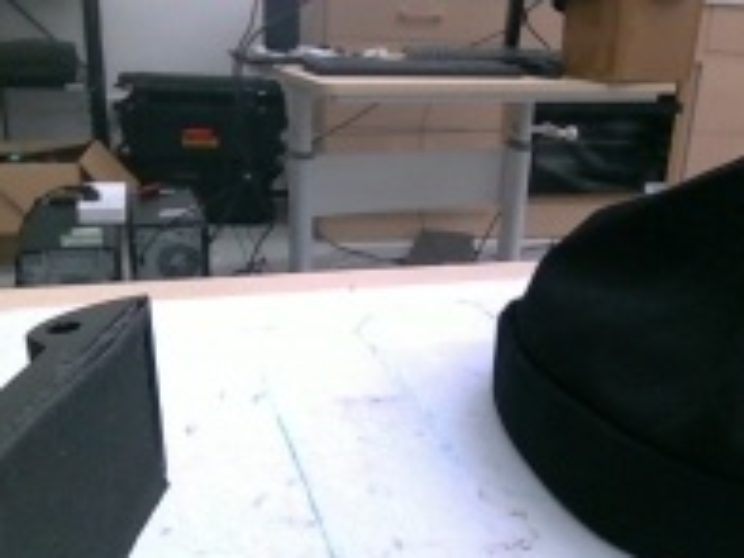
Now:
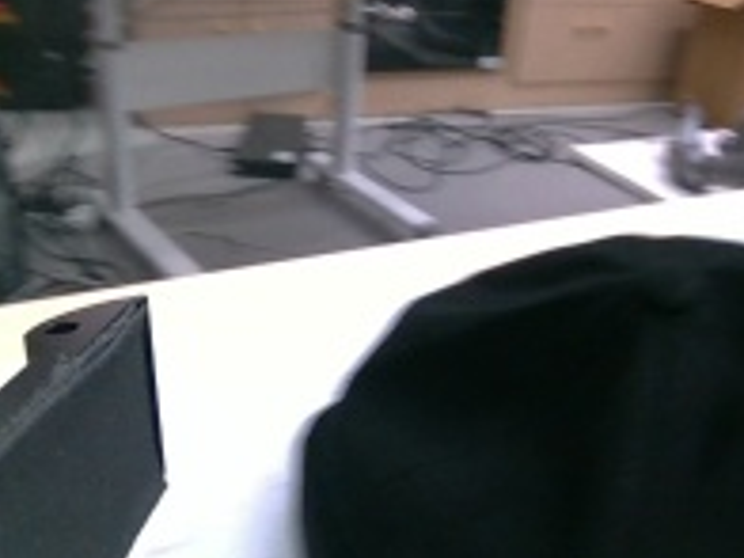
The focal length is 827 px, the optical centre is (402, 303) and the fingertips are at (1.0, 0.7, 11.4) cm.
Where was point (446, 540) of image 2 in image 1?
[627, 345]
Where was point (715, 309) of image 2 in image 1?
out of view
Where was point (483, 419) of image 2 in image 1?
[658, 272]
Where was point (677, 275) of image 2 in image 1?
out of view
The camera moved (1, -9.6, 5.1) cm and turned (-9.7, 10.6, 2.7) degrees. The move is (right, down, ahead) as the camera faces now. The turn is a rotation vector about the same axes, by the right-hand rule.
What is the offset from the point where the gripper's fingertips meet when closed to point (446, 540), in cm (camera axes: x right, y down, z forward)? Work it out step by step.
Same point in image 1: (627, 345)
Lens distortion: small
Without the rotation = (627, 345) rotated by (9.7, -10.6, -2.7) degrees = (468, 198)
Shift in y = 198 - 540 = -342 px
Pixels from centre = 198 - 303 = -105 px
Depth = (focal length × move down - pixels from centre × move ahead) / shift = (827 × (-9.6) - (-105) × 5.1) / (-342) = (-7939.2 - (-535.5)) / (-342) = -7403.7 / (-342) = 21.6 cm
Right of the camera = (x - centre x) × depth / focal length = (446 - 402) × 21.6 / 827 = 1.1 cm
Down from the camera = (y - centre y) × depth / focal length = (540 - 303) × 21.6 / 827 = 6.2 cm
From the fingertips = (right, down, depth) - fingertips = (1.1, 6.2, 21.6) - (1.0, 0.7, 11.4) = (0.1, 5.5, 10.2) cm
Would the fingertips close on that exact spot? no
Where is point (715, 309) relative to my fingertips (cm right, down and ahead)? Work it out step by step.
Same point in image 1: out of view, so can't triangulate
Depth by eye ≈ 22.6 cm
Right of the camera = (x - centre x) × depth / focal length = (715 - 402) × 22.6 / 827 = 8.6 cm
Down from the camera = (y - centre y) × depth / focal length = (309 - 303) × 22.6 / 827 = 0.2 cm
From the fingertips = (right, down, depth) - fingertips = (8.6, 0.2, 22.6) - (1.0, 0.7, 11.4) = (7.6, -0.5, 11.2) cm
Would the fingertips close on that exact spot? no
